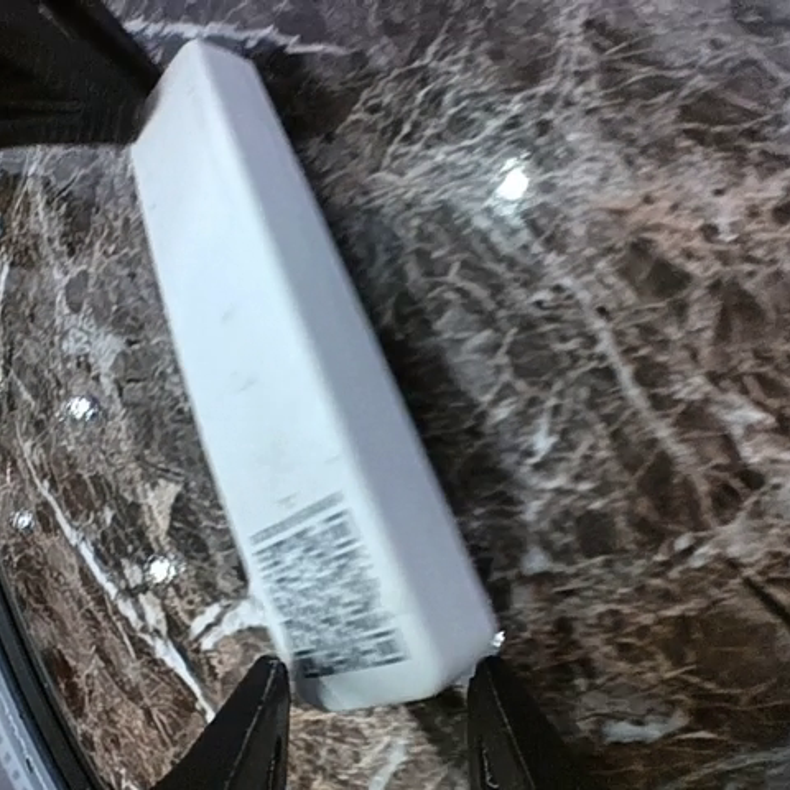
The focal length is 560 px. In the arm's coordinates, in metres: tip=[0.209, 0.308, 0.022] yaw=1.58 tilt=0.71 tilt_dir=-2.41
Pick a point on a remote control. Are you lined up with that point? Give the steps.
Remote control: at (282, 413)
Where the gripper would land if lowered vertically: (381, 682)
Error right in the picture ≈ -0.012 m
Error up in the picture ≈ 0.049 m
Picture right, in the arm's axes = (cos(yaw), sin(yaw)) = (cos(1.58), sin(1.58)) = (-0.009, 1.000)
Picture up, in the arm's axes = (-sin(yaw), cos(yaw)) = (-1.000, -0.009)
Move = error right · picture right + error up · picture up = -0.012 · (-0.009, 1.000) + 0.049 · (-1.000, -0.009) = (-0.049, -0.012) m
Goal = tip + move = (0.209, 0.308) + (-0.049, -0.012) = (0.160, 0.296) m
Distance to move = √((-0.049)² + (-0.012)²) = 0.050 m
Lined up (within 0.02 m)? 0.050 ≥ 0.02, so no
